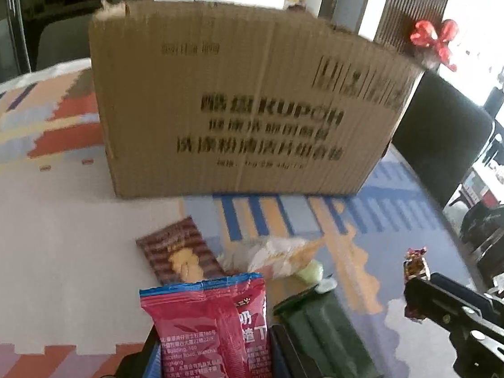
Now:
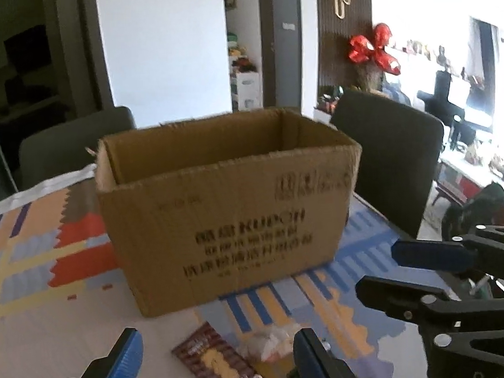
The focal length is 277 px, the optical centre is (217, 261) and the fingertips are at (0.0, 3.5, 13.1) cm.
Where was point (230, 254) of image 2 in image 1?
[239, 138]
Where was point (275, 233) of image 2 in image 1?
[300, 130]
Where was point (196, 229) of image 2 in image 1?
[205, 89]
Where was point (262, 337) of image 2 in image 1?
[255, 245]
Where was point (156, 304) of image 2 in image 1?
[132, 181]
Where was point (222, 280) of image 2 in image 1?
[221, 171]
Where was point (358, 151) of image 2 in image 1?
[418, 74]
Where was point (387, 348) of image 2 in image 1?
[396, 315]
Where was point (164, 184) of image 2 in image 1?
[177, 21]
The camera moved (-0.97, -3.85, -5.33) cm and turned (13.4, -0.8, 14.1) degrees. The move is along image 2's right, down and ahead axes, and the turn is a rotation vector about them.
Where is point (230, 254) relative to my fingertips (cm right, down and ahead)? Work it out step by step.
Match in image 1: (239, 138)
Lens distortion: too large to triangulate
Depth by eye ~ 24.8 cm
Right of the camera = (x - centre x) * depth / focal length = (230 - 217) * 24.8 / 277 = 1.2 cm
Down from the camera = (y - centre y) * depth / focal length = (254 - 261) * 24.8 / 277 = -0.6 cm
Offset = (right, down, depth) - fingertips = (1.2, -0.6, 24.8) - (0.0, 3.5, 13.1) = (1.2, -4.1, 11.7) cm
Between the fingers? no
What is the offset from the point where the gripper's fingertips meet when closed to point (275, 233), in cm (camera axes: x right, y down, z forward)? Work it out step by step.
Match in image 1: (300, 130)
Lens distortion: too large to triangulate
Depth by eye ~ 24.7 cm
Right of the camera = (x - centre x) * depth / focal length = (275 - 217) * 24.7 / 277 = 5.2 cm
Down from the camera = (y - centre y) * depth / focal length = (233 - 261) * 24.7 / 277 = -2.5 cm
Offset = (right, down, depth) - fingertips = (5.2, -2.5, 24.7) - (0.0, 3.5, 13.1) = (5.2, -6.0, 11.6) cm
Between the fingers? no
